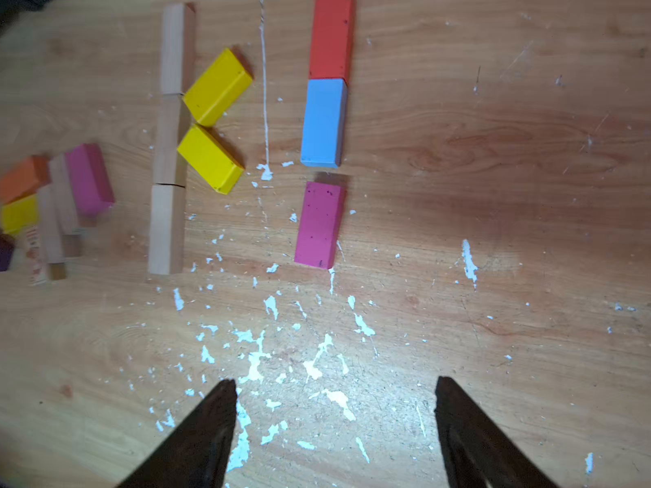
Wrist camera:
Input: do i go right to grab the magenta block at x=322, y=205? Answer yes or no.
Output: no
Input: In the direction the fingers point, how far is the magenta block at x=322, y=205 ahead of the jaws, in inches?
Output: 5.4 inches forward.
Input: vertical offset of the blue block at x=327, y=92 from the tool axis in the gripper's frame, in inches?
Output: The gripper should go 3.4 inches up.
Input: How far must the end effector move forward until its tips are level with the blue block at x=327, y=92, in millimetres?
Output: About 173 millimetres along the axis.
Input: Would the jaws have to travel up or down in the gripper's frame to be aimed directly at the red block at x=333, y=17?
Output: Go up.
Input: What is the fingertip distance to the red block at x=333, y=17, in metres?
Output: The red block at x=333, y=17 is 0.240 metres away.
